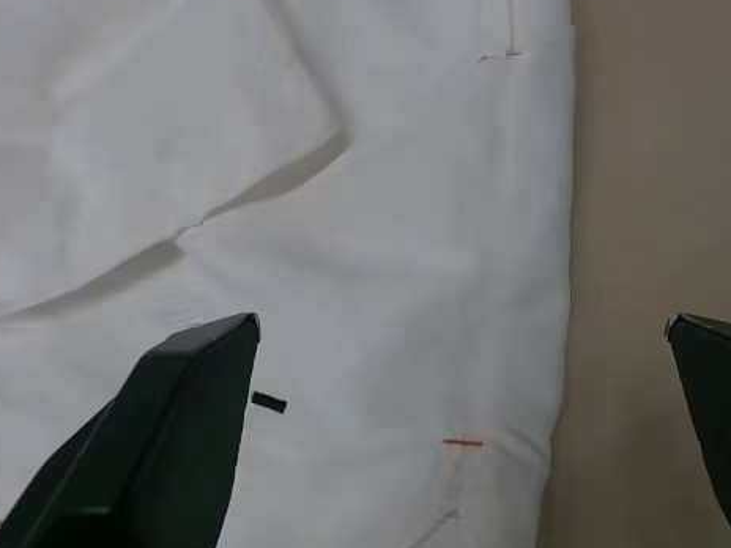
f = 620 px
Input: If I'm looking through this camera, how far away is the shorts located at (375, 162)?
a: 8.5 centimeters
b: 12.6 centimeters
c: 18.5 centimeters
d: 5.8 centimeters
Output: c
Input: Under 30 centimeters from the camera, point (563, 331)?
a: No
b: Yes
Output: b
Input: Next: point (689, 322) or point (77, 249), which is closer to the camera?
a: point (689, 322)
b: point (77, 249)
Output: a
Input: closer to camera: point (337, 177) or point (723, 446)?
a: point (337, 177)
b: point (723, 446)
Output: b
